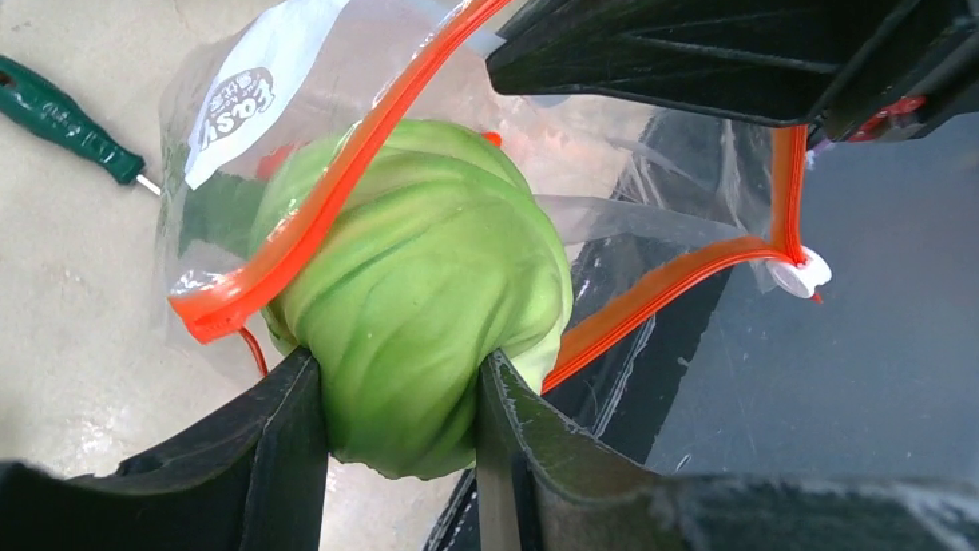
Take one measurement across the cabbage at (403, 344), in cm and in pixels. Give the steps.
Physical size: about 8.2 cm
Edge pixels: (330, 446), (524, 179)
Size in pixels = sqrt((524 - 330)^2 + (446 - 179)^2) = 330 px
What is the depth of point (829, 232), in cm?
51.3
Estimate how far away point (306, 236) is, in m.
0.12
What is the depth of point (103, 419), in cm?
30.7
